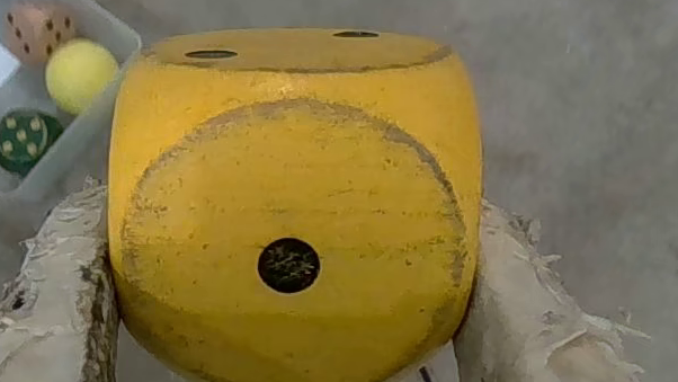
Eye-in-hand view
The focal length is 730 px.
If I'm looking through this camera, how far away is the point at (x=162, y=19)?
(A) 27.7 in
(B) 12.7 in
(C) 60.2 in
(A)
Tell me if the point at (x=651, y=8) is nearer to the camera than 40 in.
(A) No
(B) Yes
(B)
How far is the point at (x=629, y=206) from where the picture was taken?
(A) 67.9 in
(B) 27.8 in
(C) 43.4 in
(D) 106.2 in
(B)
